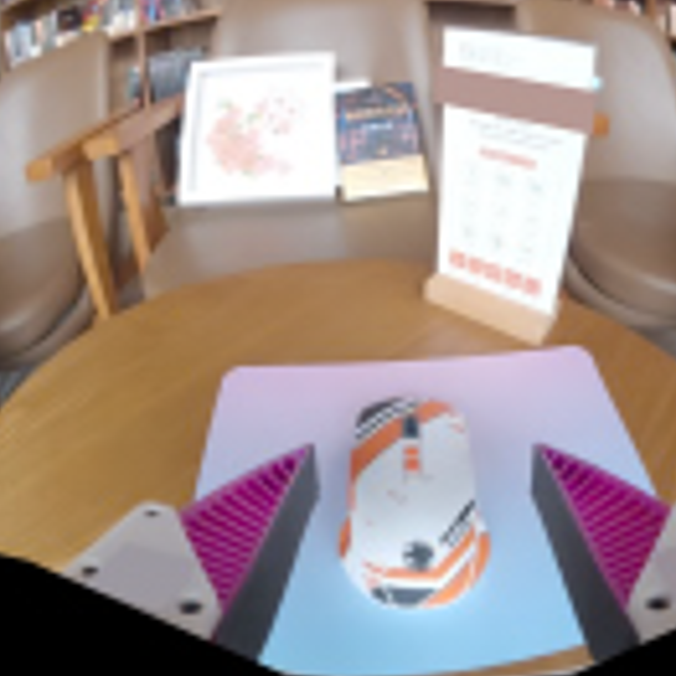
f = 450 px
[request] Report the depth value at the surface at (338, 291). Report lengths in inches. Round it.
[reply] about 15 inches
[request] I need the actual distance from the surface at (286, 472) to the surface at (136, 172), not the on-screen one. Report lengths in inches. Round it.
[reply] about 26 inches
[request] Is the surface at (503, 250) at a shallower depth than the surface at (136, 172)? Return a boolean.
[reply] true
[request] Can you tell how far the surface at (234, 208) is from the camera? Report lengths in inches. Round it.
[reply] about 30 inches
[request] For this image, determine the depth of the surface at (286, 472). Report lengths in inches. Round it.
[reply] about 6 inches
